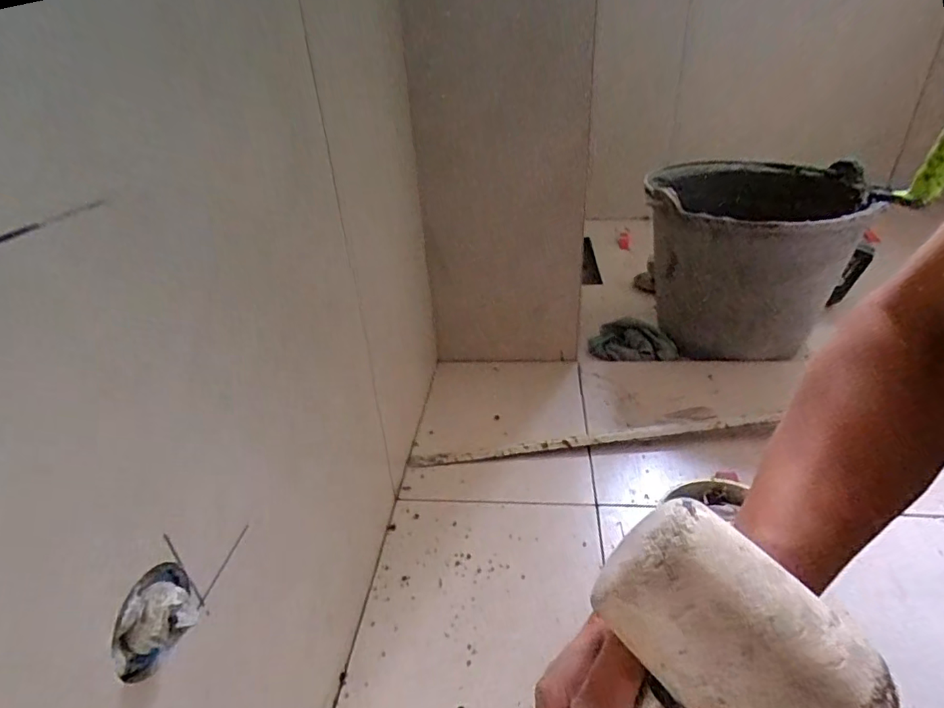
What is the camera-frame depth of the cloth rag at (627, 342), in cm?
83.8
